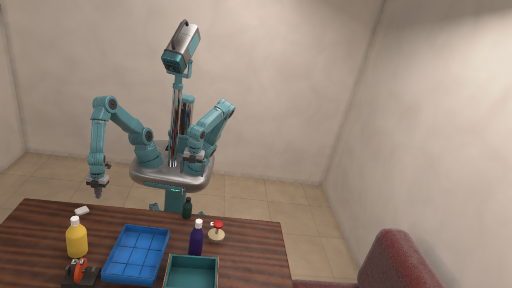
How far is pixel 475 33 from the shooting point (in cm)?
175.2

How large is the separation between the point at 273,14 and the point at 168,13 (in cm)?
91.1

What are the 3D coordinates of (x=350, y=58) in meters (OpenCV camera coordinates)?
(0.906, -0.820, 3.005)

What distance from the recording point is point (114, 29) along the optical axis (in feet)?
8.951

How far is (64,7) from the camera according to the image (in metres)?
2.619

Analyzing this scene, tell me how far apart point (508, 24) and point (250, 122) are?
2169 millimetres

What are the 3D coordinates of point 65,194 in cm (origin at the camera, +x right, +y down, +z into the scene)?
(-168.7, 44.7, 277.6)

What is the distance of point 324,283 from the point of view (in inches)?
83.00

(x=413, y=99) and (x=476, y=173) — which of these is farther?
(x=413, y=99)

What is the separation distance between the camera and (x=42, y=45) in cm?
274.6

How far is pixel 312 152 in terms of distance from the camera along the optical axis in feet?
11.393

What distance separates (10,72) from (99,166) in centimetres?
205.0

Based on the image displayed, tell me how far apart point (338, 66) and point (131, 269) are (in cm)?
249.6

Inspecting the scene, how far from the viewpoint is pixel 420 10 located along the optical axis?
7.453 ft

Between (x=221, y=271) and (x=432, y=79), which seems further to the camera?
(x=432, y=79)

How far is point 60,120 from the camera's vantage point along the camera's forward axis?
10.109 ft

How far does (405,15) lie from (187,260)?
2367 mm

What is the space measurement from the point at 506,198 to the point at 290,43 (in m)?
2.047

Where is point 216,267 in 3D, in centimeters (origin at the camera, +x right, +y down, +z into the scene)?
(-17.5, 54.6, 138.5)

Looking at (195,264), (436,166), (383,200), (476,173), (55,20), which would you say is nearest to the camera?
(195,264)

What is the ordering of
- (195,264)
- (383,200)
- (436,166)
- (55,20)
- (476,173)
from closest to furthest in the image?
(195,264)
(476,173)
(436,166)
(383,200)
(55,20)

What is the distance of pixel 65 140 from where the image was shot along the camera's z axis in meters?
3.185

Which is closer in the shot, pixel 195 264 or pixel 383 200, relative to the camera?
pixel 195 264
